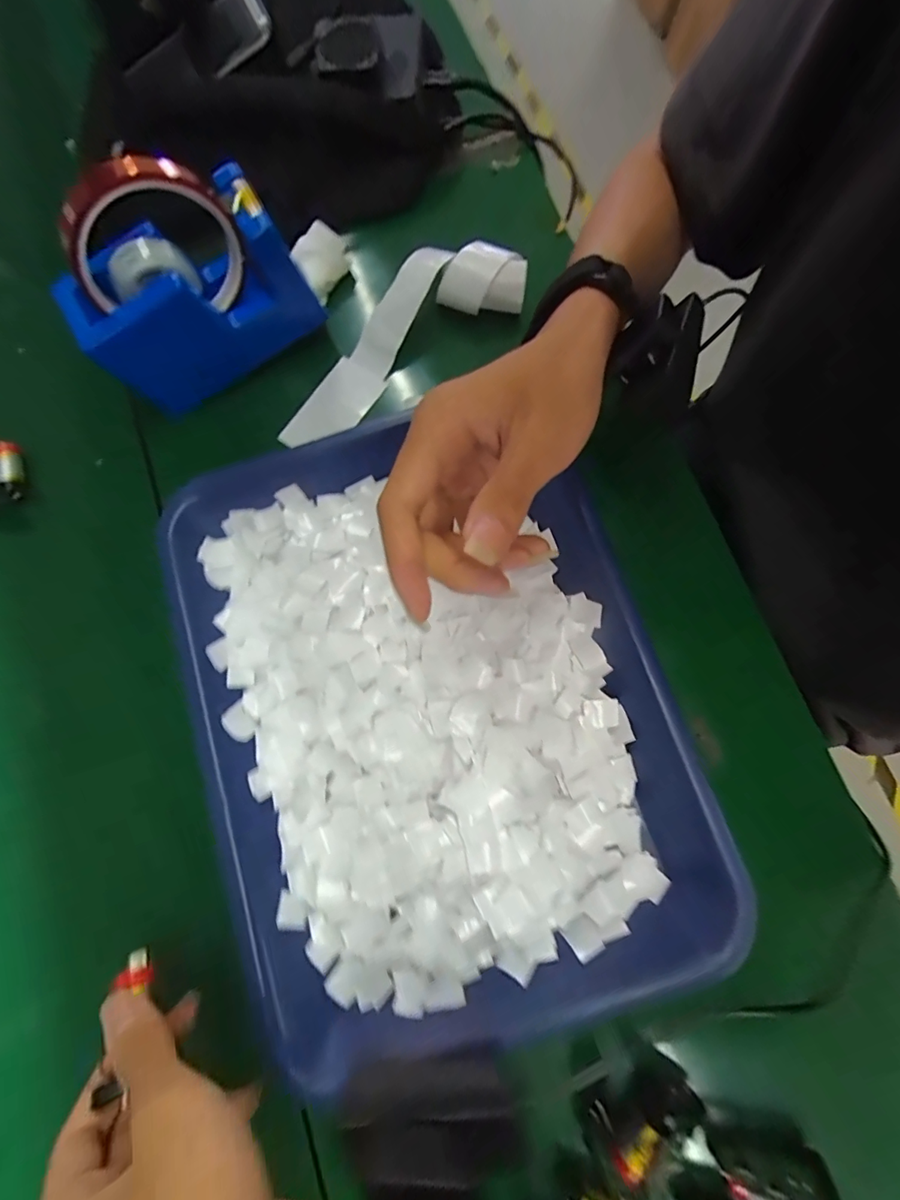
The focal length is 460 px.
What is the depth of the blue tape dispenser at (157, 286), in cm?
27.2
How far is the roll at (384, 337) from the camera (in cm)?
32.5
